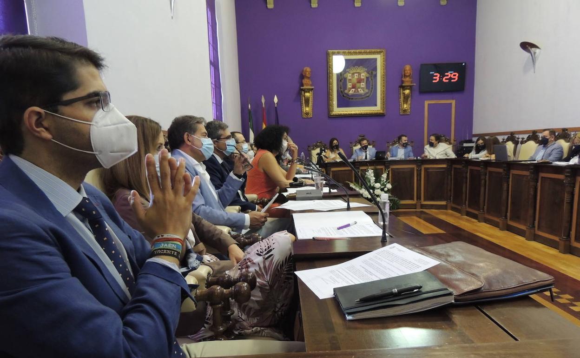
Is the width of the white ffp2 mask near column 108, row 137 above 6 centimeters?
yes

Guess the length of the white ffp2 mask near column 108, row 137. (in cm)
19.5 centimeters

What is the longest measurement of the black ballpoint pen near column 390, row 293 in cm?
12.8 centimeters

